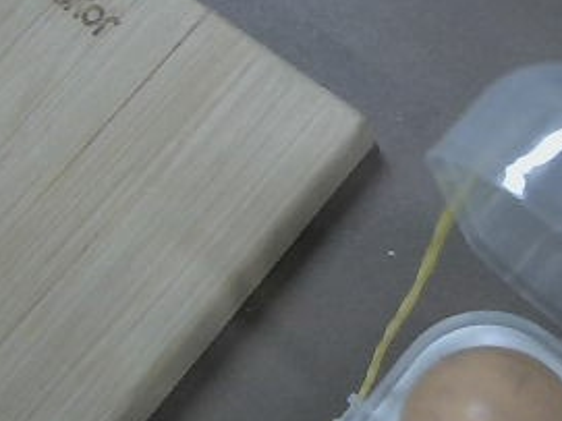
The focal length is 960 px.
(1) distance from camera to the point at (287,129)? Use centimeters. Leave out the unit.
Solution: 28.0
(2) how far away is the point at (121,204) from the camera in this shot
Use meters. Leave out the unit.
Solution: 0.285
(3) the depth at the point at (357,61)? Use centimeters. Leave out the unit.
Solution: 30.1
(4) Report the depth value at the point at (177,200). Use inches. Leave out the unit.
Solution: 11.1
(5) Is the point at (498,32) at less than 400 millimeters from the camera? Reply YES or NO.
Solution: YES.
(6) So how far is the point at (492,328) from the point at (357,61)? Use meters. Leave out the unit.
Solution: 0.107
